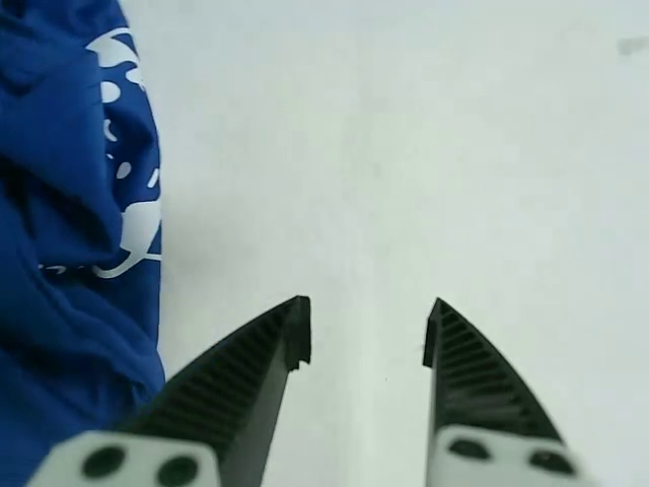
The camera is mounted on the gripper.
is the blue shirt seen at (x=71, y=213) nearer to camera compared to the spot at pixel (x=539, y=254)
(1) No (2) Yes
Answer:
2
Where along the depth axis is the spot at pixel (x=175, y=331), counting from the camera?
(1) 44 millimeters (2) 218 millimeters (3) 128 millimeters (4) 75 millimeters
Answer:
2
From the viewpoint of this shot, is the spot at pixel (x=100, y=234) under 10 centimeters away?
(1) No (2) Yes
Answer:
1
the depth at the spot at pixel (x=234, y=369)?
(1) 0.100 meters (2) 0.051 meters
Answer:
1
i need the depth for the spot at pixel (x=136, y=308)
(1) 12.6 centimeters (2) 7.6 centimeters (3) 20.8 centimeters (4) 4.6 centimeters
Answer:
3
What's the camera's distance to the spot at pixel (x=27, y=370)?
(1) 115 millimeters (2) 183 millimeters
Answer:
2
